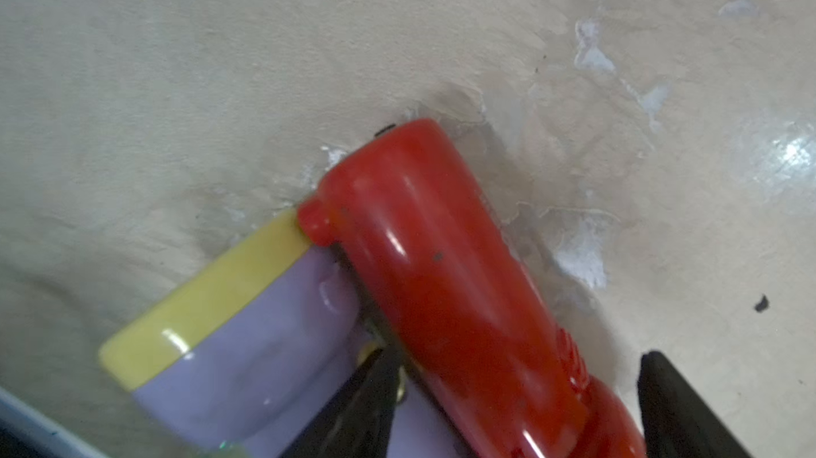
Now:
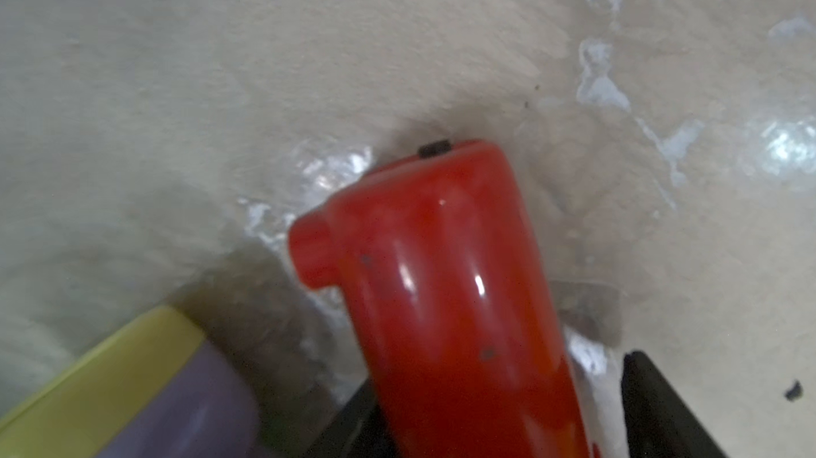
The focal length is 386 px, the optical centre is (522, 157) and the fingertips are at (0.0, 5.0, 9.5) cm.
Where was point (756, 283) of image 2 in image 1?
[723, 211]
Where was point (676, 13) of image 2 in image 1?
out of view
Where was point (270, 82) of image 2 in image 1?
[347, 57]
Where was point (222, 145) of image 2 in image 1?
[311, 105]
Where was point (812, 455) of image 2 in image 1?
[782, 362]
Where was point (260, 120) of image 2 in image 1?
[340, 86]
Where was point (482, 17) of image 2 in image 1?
[502, 5]
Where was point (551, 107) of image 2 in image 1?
[556, 72]
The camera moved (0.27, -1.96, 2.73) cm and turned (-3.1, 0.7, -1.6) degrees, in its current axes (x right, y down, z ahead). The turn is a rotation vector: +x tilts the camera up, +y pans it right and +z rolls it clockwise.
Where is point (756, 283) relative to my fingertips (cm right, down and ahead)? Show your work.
In image 1: (723, 211)
Lens distortion: small
With the camera's turn undone = (723, 211) rotated by (3.1, -0.7, 1.6) degrees = (715, 195)
Disparity in y = 195 - 283 = -88 px
Pixels from centre = 195 - 157 = 38 px
Depth = (focal length × move down - pixels from centre × move ahead) / disparity = (386 × (-1.96) - 38 × 2.73) / (-88) = (-756.56 - 103.74) / (-88) = -860.3 / (-88) = 9.8 cm
Right of the camera ≈ 5.9 cm
Down from the camera ≈ 3.0 cm
From the fingertips = (right, down, depth) - fingertips = (5.9, 3.0, 9.8) - (0.0, 5.0, 9.5) = (5.9, -2.0, 0.3) cm
Would the fingertips close on that exact spot? no
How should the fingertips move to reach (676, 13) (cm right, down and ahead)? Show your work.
In image 1: out of view, so can't triangulate
Depth ≈ 8.8 cm
Right of the camera ≈ 3.5 cm
Down from the camera ≈ -3.1 cm
From the fingertips = (right, down, depth) - fingertips = (3.5, -3.1, 8.8) - (0.0, 5.0, 9.5) = (3.5, -8.1, -0.7) cm
Would the fingertips close on that exact spot? no
